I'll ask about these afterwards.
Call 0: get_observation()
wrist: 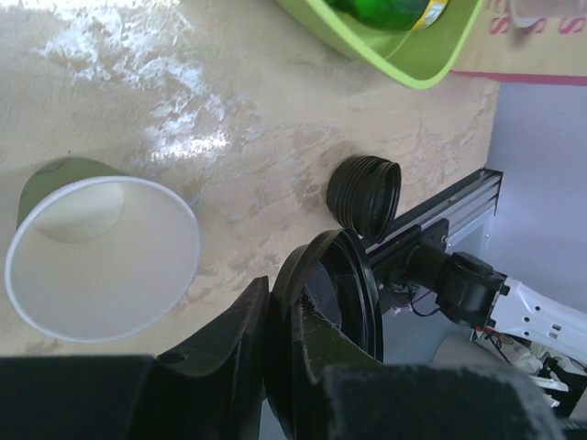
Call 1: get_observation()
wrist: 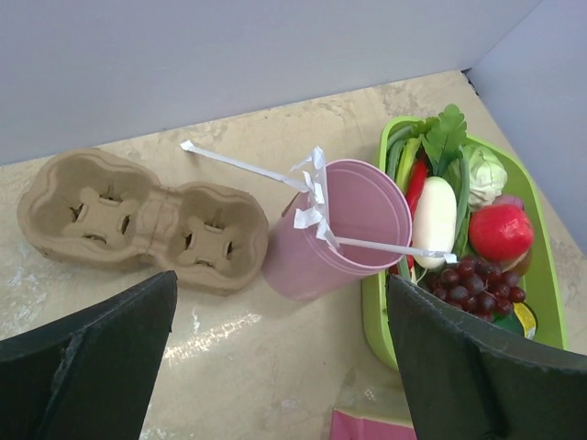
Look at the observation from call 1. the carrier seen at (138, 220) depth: 32.9 cm.
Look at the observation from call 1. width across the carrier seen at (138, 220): 9.1 cm.
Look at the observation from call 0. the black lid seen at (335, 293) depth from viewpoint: 18.0 cm.
